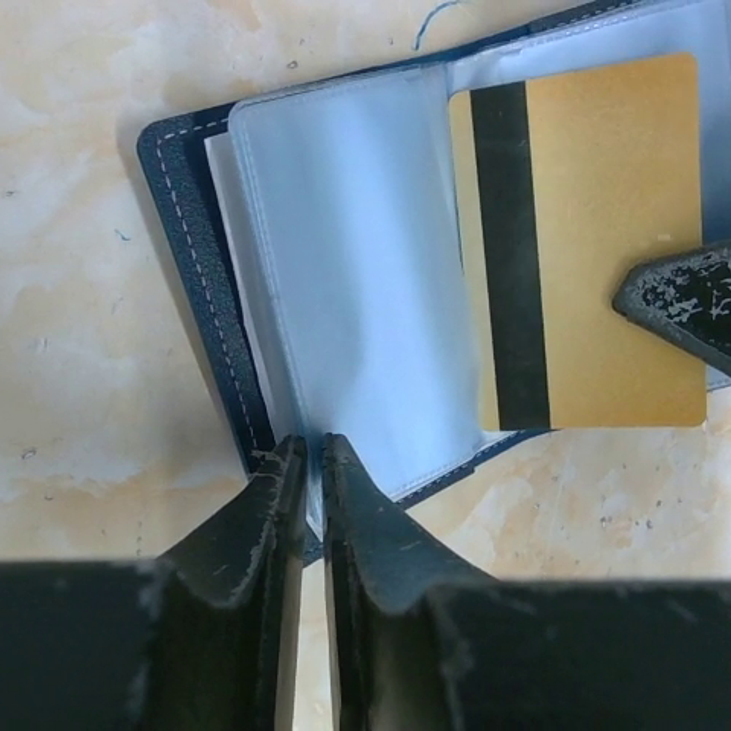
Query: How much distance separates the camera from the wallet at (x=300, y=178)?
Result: 5.1 inches
